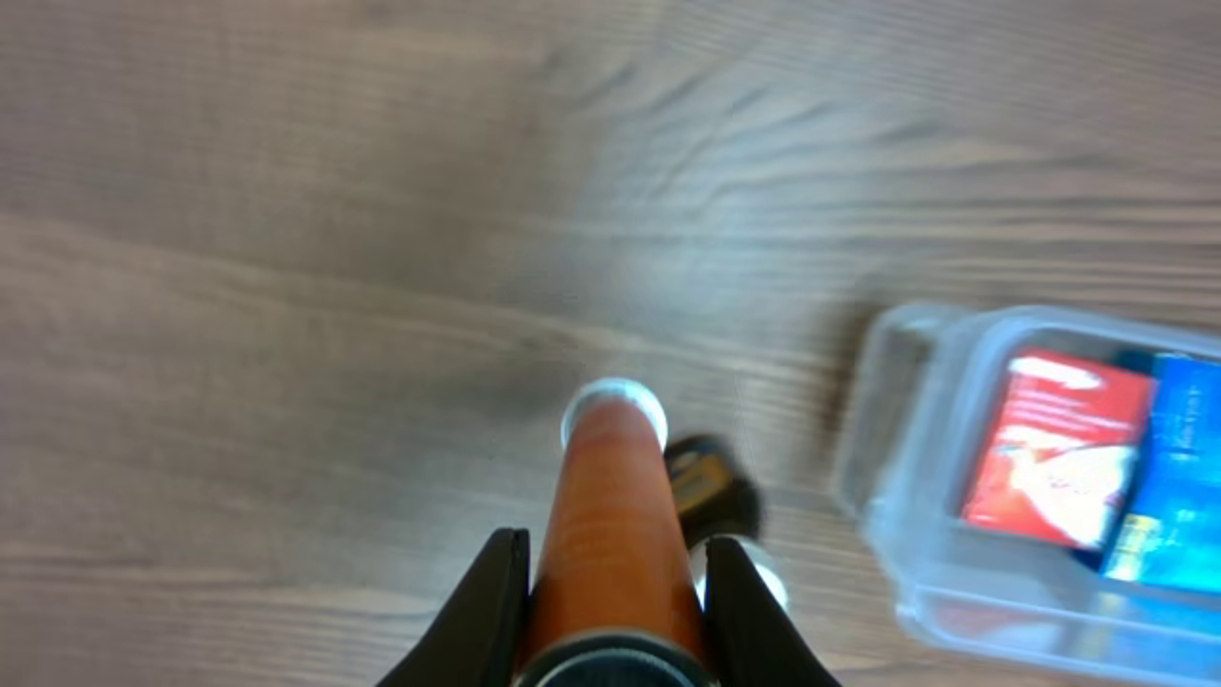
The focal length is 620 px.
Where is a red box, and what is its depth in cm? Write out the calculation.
Pixel: (1057, 460)
Opposite edges: (1032, 537), (1087, 362)
Span in pixels = sqrt((1087 - 1032)^2 + (537 - 362)^2) = 183 px
True span: about 8.8 cm
Distance from the camera = focal length * true span / span in pixels = 620 * 8.8 / 183 = 29.8 cm
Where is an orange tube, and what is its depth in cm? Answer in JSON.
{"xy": [613, 588], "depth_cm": 8.0}
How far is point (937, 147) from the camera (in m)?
0.296
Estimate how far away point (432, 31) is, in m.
0.276
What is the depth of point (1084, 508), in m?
0.296
